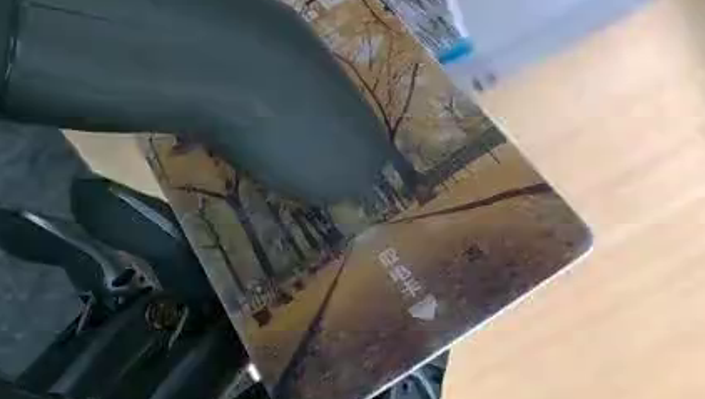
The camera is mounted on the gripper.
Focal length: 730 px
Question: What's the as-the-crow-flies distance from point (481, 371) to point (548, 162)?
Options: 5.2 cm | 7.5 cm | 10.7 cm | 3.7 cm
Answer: 7.5 cm

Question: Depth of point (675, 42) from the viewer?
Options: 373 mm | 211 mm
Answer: 211 mm

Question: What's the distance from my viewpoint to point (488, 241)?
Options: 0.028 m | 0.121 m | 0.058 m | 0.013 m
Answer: 0.121 m

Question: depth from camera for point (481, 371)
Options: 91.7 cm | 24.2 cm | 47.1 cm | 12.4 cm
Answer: 24.2 cm

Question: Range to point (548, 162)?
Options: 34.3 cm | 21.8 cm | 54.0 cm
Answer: 21.8 cm

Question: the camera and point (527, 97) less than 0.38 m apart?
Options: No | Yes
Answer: Yes

